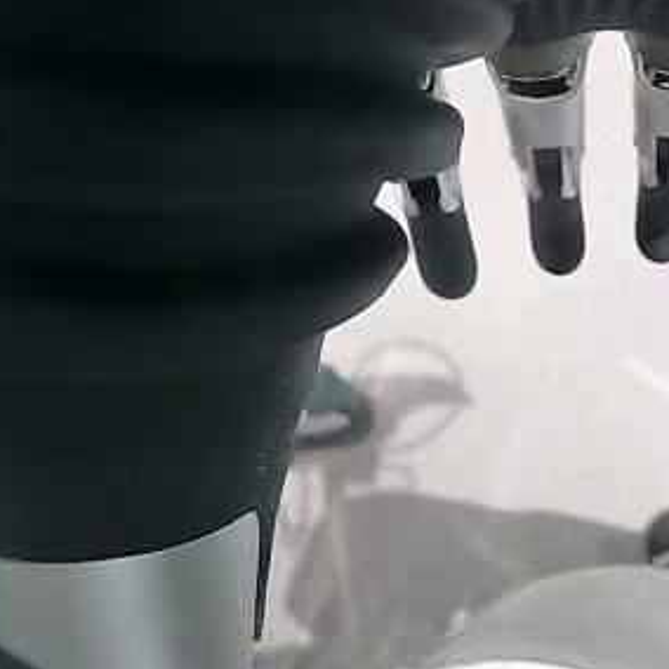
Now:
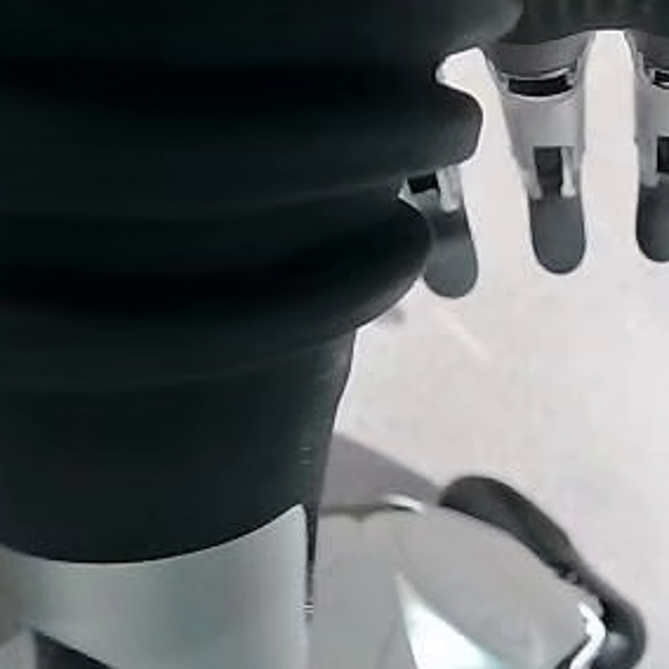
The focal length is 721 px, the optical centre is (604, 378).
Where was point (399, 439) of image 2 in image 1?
[587, 482]
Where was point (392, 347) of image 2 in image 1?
[565, 398]
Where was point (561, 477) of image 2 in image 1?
out of view
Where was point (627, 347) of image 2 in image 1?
out of view
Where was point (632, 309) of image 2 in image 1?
out of view
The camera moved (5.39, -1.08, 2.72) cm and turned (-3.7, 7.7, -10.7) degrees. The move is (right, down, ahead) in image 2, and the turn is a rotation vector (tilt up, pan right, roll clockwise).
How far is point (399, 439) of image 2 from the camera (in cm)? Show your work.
In image 1: (587, 482)
Lens distortion: small
Corrected for the turn = (587, 482) rotated by (3.7, -7.7, 10.7) degrees = (475, 422)
Parallax in x = 475 − 399 = 76 px
Pixels from centre = 475 − 604 = -129 px
Depth = (focal length × move right − pixels from centre × move ahead) ÷ parallax = (721 × 5.39 − (-129) × 2.72) ÷ 76 = (3886.19 − (-350.88)) ÷ 76 = 4237.07 ÷ 76 = 55.8 cm
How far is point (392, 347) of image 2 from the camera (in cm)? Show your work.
In image 1: (565, 398)
Lens distortion: small
Corrected for the turn = (565, 398) rotated by (3.7, -7.7, 10.7) degrees = (468, 335)
Parallax in x = 468 − 392 = 76 px
Pixels from centre = 468 − 604 = -136 px
Depth = (focal length × move right − pixels from centre × move ahead) ÷ parallax = (721 × 5.39 − (-136) × 2.72) ÷ 76 = (3886.19 − (-369.92)) ÷ 76 = 4256.11 ÷ 76 = 56.0 cm
